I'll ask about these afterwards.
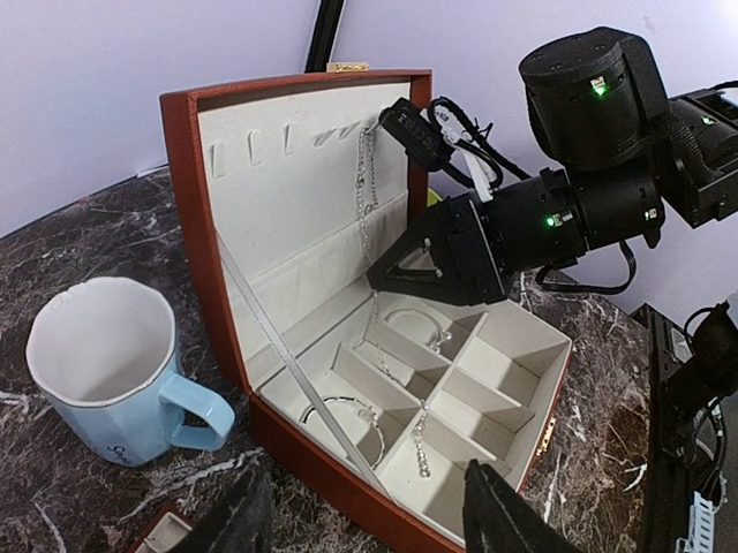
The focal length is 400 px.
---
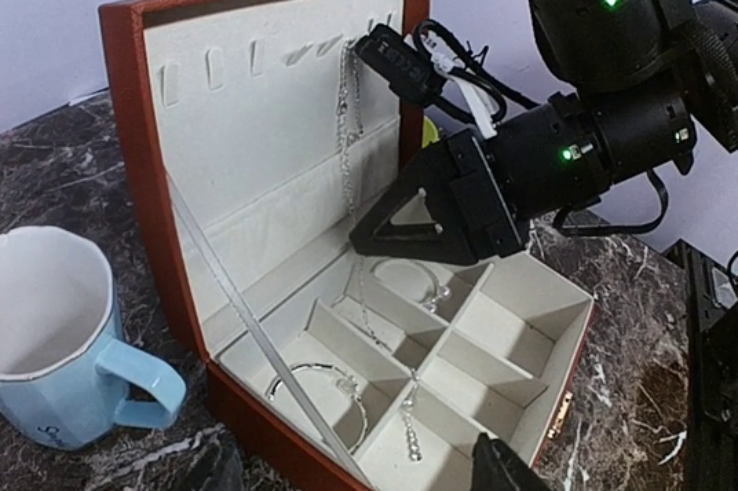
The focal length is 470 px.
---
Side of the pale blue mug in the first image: left.
